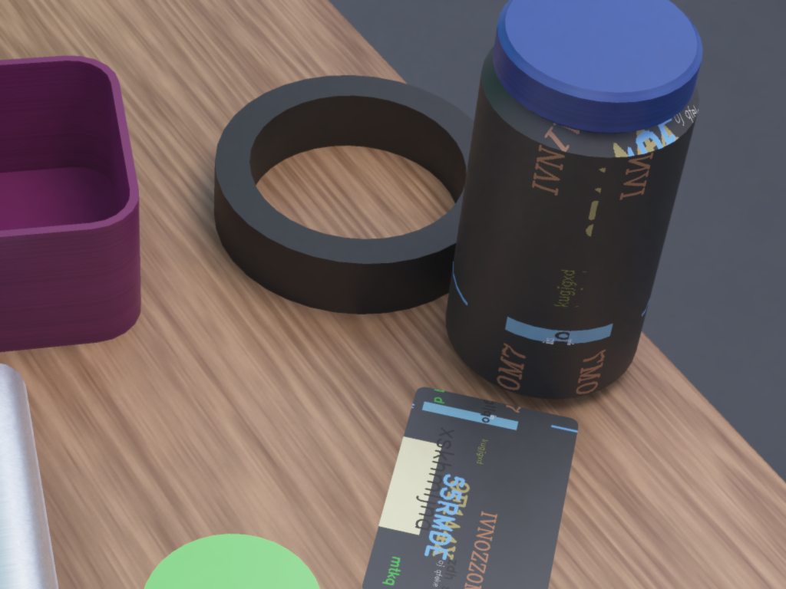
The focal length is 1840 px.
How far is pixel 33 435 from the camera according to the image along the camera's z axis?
55.9 centimetres

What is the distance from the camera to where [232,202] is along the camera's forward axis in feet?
2.051

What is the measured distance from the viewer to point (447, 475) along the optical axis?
0.579 meters

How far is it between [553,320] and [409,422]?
5.9cm

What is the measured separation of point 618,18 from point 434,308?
136mm

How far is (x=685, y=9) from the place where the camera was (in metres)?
1.874

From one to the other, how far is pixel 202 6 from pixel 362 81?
3.90 inches

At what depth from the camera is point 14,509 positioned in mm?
524

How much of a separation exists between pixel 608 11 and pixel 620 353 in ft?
0.382

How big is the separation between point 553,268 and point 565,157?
0.142ft

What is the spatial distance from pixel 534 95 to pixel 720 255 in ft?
3.681

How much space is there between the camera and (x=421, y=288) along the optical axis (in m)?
0.626

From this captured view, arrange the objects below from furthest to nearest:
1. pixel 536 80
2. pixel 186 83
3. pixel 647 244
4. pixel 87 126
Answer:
1. pixel 186 83
2. pixel 87 126
3. pixel 647 244
4. pixel 536 80

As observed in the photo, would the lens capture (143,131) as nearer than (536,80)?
No

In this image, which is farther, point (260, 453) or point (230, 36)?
point (230, 36)

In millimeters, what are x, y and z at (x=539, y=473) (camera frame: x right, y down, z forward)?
(46, 57, 582)

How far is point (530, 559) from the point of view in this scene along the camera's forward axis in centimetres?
55.8

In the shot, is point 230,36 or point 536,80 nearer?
point 536,80

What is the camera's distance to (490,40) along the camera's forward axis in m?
1.810

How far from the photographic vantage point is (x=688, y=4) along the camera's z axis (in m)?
1.880

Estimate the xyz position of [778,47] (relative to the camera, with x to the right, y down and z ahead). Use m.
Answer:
(0.385, -0.247, 1.841)

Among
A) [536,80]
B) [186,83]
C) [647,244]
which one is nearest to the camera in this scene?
[536,80]

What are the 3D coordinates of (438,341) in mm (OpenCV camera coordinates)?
(15, 16, 620)
